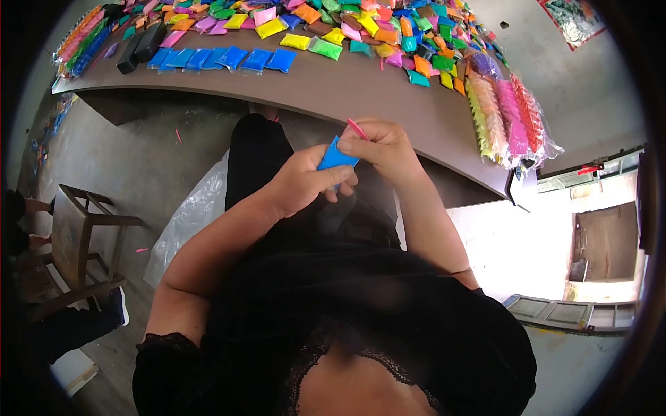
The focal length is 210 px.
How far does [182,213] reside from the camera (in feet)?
2.37

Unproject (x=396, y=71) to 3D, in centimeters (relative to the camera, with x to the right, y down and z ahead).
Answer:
(17.5, -33.9, 46.5)

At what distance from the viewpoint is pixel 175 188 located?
86.1cm

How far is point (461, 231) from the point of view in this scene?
4.119 ft

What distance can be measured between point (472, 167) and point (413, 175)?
382 millimetres

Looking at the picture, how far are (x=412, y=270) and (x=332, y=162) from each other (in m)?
0.17

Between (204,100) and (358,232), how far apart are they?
3.798ft

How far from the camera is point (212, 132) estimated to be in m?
0.93

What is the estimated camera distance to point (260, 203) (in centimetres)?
24.7

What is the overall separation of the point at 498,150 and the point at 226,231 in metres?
0.66

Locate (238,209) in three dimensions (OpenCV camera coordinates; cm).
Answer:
(-11.7, 1.1, 25.6)

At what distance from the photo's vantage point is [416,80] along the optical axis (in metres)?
0.47

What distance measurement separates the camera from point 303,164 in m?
0.26

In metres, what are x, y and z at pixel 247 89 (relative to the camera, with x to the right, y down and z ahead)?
(-0.172, -0.235, 0.379)

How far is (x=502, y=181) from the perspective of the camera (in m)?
0.53

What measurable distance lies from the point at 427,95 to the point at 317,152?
421mm

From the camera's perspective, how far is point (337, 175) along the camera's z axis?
0.885ft

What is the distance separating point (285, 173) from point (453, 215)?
1325 mm
